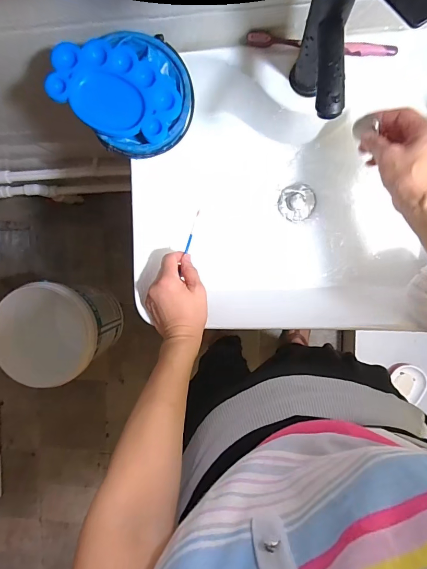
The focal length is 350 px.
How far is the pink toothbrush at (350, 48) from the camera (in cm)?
43.2
